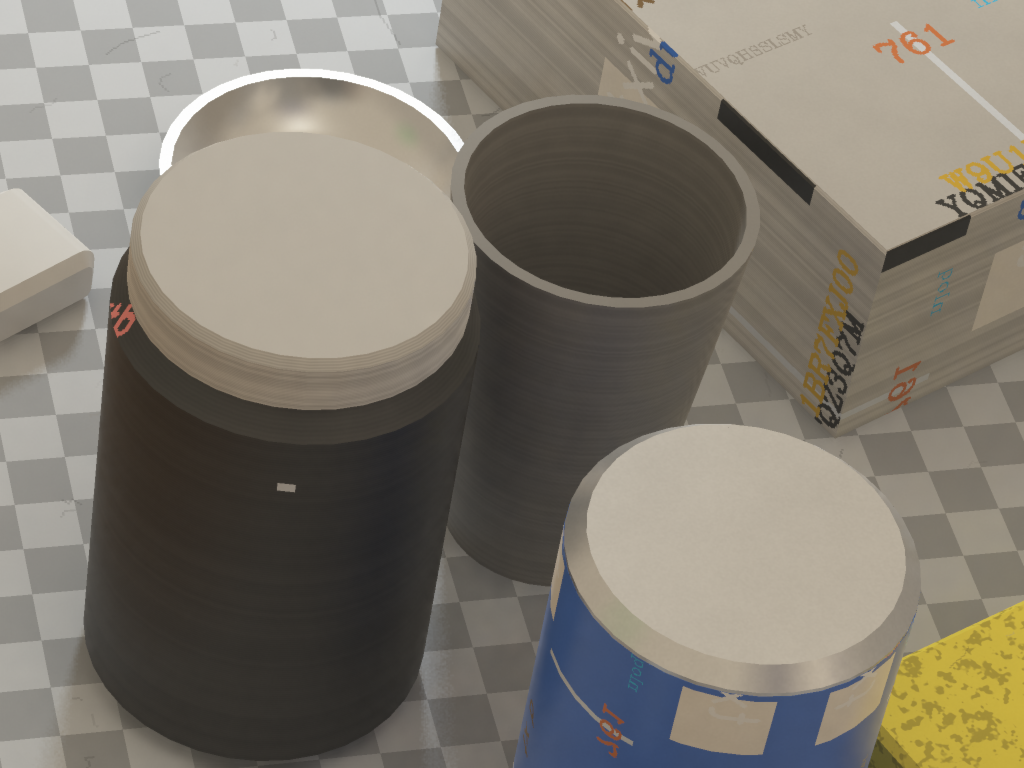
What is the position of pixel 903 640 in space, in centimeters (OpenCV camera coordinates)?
(7.9, 5.2, 77.0)

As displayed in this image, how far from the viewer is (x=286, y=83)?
0.999m

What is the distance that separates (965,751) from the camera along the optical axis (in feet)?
2.785

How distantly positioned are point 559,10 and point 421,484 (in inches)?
8.54

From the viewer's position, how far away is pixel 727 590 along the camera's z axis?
0.764 m

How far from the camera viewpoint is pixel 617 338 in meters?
0.836

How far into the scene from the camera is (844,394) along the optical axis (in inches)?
37.19

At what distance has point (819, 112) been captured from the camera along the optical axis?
0.943 m

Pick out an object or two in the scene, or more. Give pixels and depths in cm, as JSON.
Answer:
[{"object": "jar", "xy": [278, 443], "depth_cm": 77.9}]

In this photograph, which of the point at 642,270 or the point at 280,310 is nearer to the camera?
the point at 280,310

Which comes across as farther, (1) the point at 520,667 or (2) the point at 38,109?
(2) the point at 38,109

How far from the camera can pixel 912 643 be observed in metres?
0.911

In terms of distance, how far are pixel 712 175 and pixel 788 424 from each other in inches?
4.19

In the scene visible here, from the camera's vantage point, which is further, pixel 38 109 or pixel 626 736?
pixel 38 109

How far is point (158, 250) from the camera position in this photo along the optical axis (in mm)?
785

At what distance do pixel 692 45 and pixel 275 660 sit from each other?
216mm

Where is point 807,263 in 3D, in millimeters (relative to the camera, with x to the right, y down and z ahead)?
(73, -30, 937)

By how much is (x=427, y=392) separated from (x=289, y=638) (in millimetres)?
69
